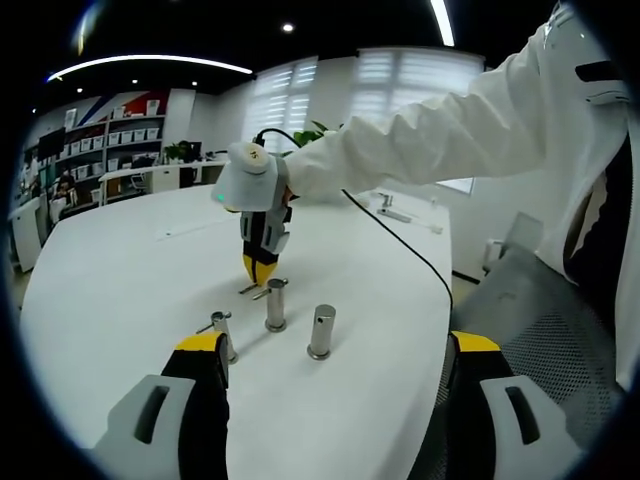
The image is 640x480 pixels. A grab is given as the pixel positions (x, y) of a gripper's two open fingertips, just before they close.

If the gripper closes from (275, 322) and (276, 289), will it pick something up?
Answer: Yes

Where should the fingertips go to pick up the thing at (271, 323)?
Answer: [[251, 308], [296, 300]]

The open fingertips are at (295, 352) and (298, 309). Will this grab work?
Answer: No

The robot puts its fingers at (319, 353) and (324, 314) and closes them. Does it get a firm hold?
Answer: Yes

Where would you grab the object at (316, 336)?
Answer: [[289, 327], [351, 330]]

